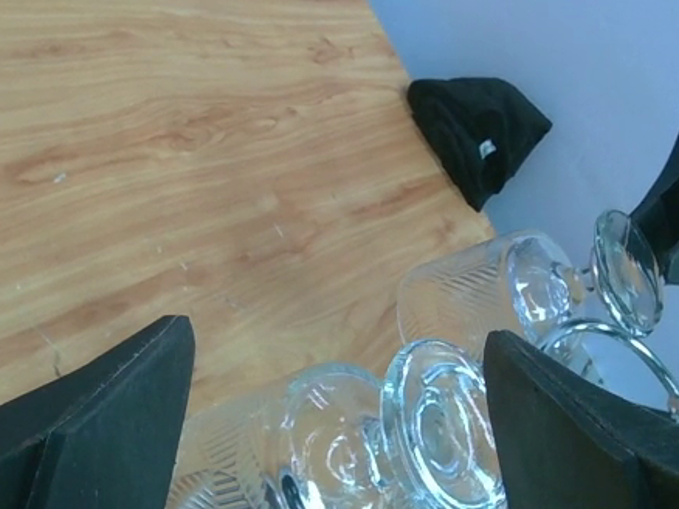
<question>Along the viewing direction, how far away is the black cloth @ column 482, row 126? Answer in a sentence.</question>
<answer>From where the picture was taken, the black cloth @ column 482, row 126 is about 0.773 m away.</answer>
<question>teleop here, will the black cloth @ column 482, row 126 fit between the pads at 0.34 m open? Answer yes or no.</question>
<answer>yes</answer>
